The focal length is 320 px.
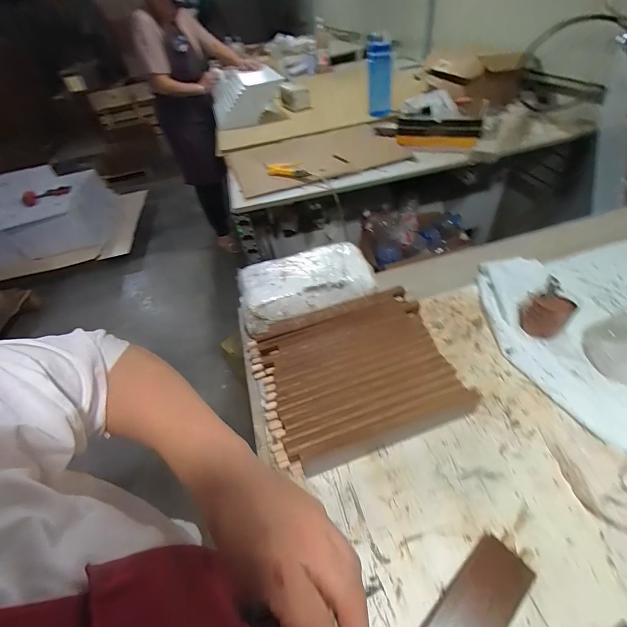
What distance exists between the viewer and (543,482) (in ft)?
1.317

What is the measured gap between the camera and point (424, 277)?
0.693 meters

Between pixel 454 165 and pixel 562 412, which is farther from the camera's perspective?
pixel 454 165

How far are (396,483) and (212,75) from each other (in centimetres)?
283.7

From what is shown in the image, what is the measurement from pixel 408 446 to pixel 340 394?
0.117 m

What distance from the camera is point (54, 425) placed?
0.715 ft

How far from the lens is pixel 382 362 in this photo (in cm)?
49.1

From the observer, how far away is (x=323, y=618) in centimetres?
17.7

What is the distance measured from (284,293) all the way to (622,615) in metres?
0.543

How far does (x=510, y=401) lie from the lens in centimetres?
47.8

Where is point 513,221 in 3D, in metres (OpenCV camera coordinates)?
(0.940, -0.432, 1.519)

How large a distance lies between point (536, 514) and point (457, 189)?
1.517 m

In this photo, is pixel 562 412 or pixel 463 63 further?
pixel 463 63

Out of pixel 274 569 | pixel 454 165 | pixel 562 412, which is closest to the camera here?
pixel 274 569

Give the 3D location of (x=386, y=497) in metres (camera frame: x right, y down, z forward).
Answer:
(0.093, 0.232, 0.409)

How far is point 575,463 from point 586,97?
4.427ft

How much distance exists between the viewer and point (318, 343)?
534mm

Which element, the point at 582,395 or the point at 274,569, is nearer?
the point at 274,569

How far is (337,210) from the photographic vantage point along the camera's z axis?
1530mm

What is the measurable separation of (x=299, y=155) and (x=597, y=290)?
1.261 m

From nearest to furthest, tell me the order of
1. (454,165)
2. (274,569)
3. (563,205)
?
1. (274,569)
2. (454,165)
3. (563,205)

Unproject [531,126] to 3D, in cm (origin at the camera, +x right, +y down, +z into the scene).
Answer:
(82.1, -70.6, 122.1)

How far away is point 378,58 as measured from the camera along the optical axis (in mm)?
1409
